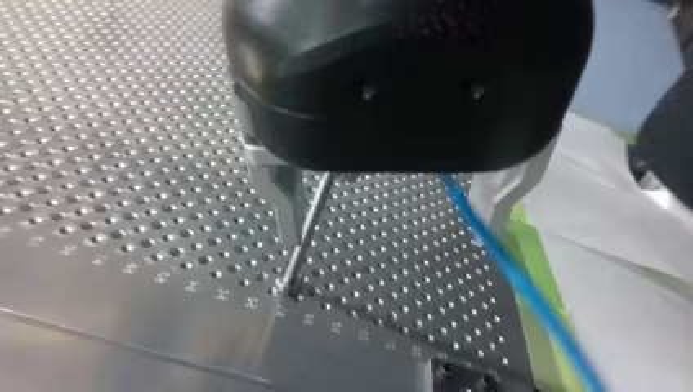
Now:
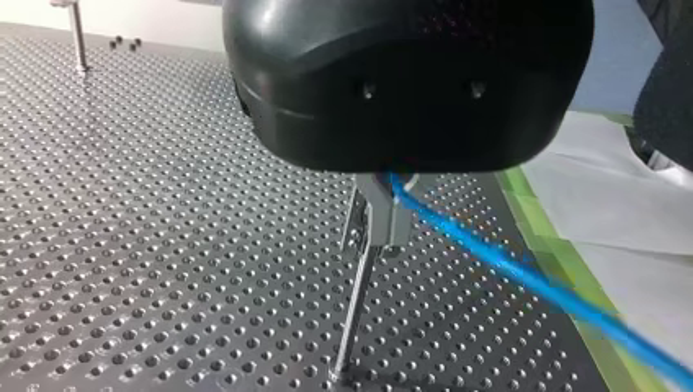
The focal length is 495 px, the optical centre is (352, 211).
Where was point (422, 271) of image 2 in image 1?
[388, 220]
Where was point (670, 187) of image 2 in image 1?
[653, 206]
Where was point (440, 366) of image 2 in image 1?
[379, 301]
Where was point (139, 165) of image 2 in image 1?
[148, 67]
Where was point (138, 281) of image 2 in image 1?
[121, 166]
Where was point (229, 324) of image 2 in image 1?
[196, 221]
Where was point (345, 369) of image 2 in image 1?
[292, 282]
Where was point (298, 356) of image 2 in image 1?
[252, 262]
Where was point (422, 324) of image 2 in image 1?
[374, 263]
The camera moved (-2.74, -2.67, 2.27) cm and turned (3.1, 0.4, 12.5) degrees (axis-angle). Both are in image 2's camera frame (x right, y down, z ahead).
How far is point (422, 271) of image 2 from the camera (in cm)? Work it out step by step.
Match in image 1: (388, 220)
Lens distortion: small
With the camera's turn undone = (388, 220) rotated by (-3.1, -0.4, -12.5) degrees = (389, 239)
Disparity in x = 389 − 422 = -33 px
Pixels from centre = 389 − 352 = 37 px
Depth = (focal length × move right − pixels from centre × move ahead) ÷ disparity = (495 × (-2.74) − 37 × 2.27) ÷ (-33) = (-1356.3 − 83.99) ÷ (-33) = -1440.29 ÷ (-33) = 43.6 cm
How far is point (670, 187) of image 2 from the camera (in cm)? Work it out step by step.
Match in image 1: (653, 206)
Lens distortion: small
With the camera's turn undone = (653, 206) rotated by (-3.1, -0.4, -12.5) degrees = (642, 168)
Disparity in x = 642 − 670 = -28 px
Pixels from centre = 642 − 352 = 290 px
Depth = (focal length × move right − pixels from centre × move ahead) ÷ disparity = (495 × (-2.74) − 290 × 2.27) ÷ (-28) = (-1356.3 − 658.3) ÷ (-28) = -2014.6 ÷ (-28) = 72.0 cm
